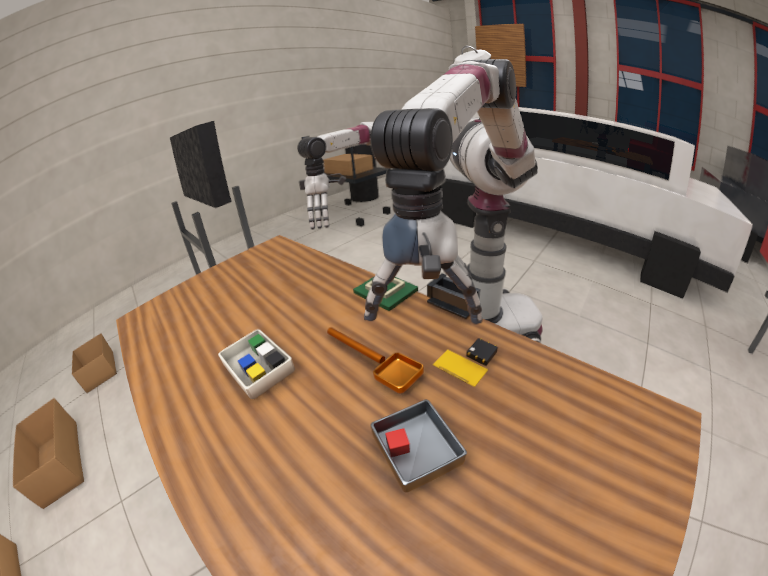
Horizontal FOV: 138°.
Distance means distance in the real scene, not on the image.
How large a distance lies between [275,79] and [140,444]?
4.399 m

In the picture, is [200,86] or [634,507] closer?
[634,507]

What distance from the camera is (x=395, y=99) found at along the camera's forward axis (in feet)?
17.360

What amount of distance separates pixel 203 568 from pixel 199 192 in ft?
7.411

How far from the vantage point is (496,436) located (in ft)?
1.856

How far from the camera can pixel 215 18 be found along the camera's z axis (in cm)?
254.5

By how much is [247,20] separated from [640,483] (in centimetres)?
513.2

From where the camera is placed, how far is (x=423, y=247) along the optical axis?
349 mm

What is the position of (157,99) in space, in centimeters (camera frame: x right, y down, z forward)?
(-260.8, -217.0, 255.2)

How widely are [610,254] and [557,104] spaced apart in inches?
166.81

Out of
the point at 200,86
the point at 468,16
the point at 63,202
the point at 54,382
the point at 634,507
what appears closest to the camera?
the point at 634,507

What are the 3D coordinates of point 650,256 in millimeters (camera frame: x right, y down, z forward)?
(2432, -288, 2181)

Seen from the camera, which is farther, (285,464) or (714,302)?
(714,302)

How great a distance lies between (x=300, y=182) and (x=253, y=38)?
12.765 feet

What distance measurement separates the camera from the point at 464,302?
85.6cm

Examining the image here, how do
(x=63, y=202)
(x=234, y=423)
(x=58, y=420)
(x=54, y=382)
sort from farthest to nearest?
(x=63, y=202), (x=54, y=382), (x=58, y=420), (x=234, y=423)

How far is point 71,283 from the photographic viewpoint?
2.430 meters

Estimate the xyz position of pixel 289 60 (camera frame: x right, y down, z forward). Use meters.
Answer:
(-1.335, -3.214, 3.560)

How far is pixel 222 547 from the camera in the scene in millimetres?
384

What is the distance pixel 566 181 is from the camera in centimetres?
259.8

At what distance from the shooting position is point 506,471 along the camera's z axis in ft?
1.632

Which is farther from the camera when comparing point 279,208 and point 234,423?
point 279,208

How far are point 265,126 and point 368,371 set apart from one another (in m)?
4.164
